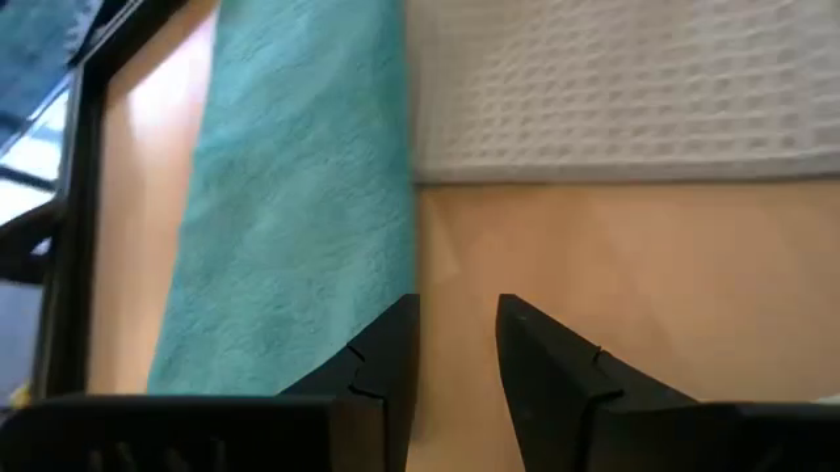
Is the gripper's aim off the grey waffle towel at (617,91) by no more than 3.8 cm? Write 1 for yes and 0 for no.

0

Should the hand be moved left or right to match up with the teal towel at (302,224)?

left

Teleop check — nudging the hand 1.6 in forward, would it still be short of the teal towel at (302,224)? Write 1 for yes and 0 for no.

1

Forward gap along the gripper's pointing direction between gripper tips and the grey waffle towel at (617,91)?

0.052 m

